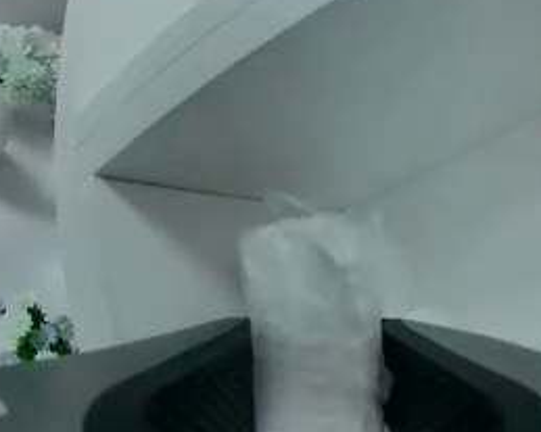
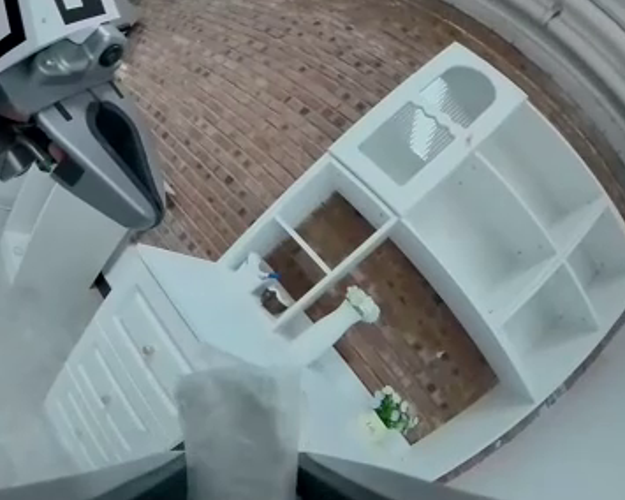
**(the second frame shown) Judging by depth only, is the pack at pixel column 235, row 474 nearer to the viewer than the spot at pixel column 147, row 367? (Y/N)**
Y

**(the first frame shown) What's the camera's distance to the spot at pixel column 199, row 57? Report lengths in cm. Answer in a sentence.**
It's roughly 7.5cm from the lens.

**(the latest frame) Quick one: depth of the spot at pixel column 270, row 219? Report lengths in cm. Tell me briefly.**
Depth: 86.0cm.

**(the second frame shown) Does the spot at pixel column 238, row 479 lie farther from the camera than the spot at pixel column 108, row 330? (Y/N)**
N

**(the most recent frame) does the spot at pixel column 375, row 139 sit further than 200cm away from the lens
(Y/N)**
N

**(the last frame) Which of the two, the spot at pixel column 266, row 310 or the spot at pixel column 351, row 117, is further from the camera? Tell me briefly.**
the spot at pixel column 351, row 117

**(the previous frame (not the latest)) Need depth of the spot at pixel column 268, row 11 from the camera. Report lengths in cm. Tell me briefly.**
Approximately 6.4cm.

